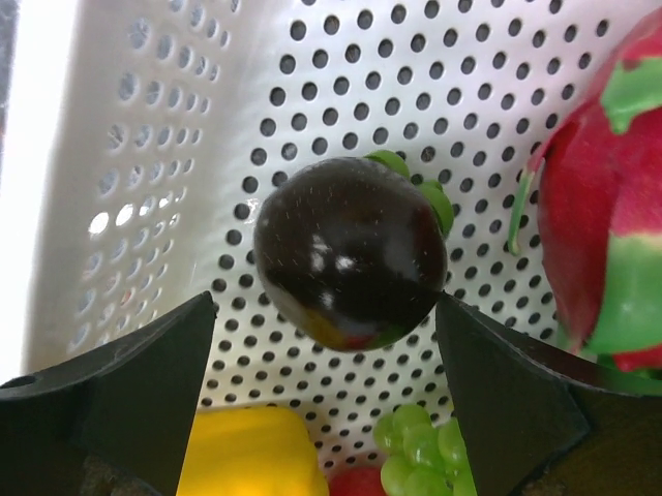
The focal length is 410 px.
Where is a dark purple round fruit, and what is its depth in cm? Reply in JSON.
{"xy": [350, 264], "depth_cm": 11.4}
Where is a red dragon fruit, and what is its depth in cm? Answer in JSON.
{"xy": [610, 238], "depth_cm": 10.2}
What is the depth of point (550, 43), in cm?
15.1
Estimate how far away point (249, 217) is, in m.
0.167
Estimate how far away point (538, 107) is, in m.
0.160
